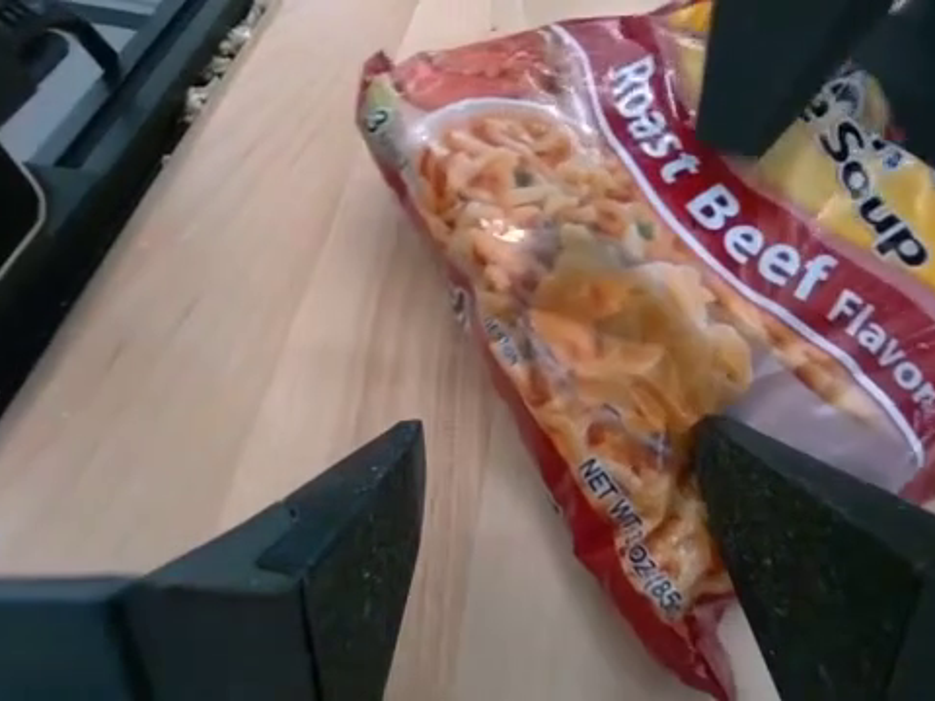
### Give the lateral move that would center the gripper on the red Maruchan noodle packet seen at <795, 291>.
Approximately 1.4 in right.

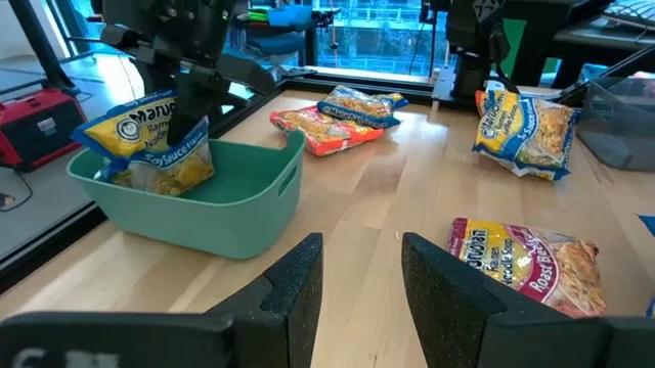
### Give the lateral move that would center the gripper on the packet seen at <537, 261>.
Approximately 6.0 in right.

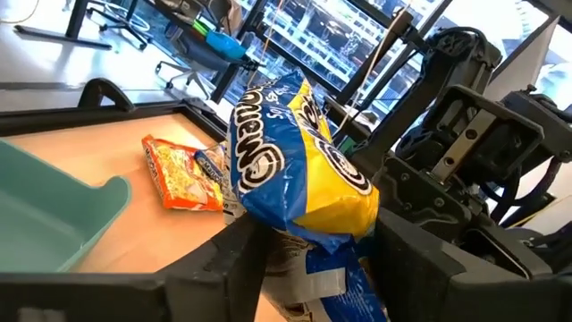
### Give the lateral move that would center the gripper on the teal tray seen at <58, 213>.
Approximately 9.2 in left.

